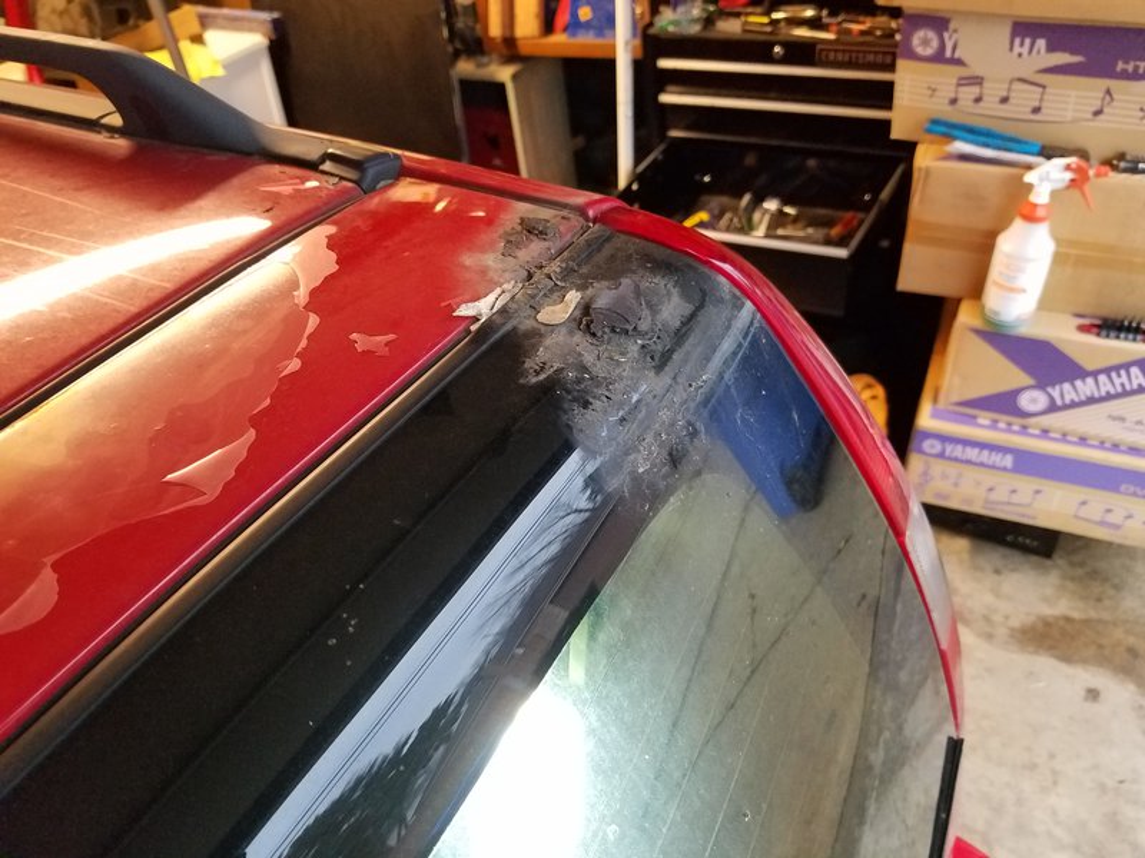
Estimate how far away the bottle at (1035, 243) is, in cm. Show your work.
Edge pixels: (1076, 156), (987, 322)
True span ~ 31.0 cm
Span in the image = sqrt((1076 - 987)**2 + (322 - 156)**2) = 188 px
Focal length ~ 860 px
Distance from the camera = focal length * true span / span in the image = 860 * 31.0 / 188 = 141.8 cm
